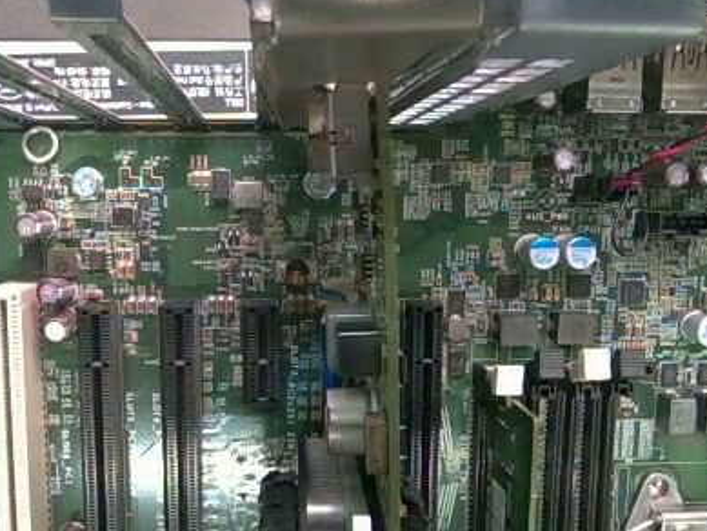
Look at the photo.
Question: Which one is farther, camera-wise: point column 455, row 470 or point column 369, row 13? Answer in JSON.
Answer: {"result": "point column 455, row 470"}

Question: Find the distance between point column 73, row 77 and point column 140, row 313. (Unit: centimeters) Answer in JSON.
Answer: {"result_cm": 6.2}

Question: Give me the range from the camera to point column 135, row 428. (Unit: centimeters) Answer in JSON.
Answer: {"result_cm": 18.1}

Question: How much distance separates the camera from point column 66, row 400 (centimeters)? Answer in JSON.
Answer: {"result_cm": 17.8}

